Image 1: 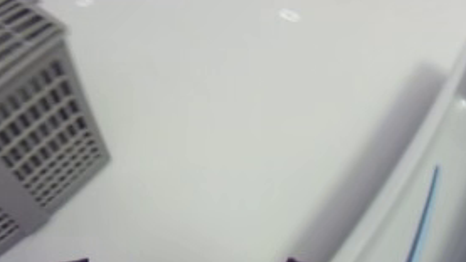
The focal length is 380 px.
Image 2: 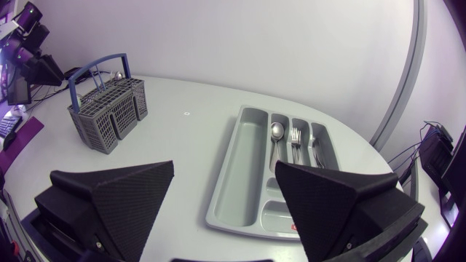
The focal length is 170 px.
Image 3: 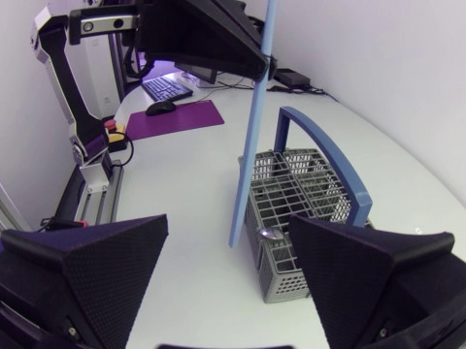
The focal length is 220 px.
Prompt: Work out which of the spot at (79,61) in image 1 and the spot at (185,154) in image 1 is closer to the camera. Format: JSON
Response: {"estimate": "spot at (185,154) in image 1"}

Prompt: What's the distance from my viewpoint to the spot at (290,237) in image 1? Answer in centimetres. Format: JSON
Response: {"estimate_cm": 23.0}

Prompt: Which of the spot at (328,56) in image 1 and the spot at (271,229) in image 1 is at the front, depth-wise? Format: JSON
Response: {"estimate": "spot at (271,229) in image 1"}

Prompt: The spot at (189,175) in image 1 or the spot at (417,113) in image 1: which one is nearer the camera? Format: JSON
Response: {"estimate": "spot at (189,175) in image 1"}

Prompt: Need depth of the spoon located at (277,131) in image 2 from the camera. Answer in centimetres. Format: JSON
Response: {"estimate_cm": 46.8}

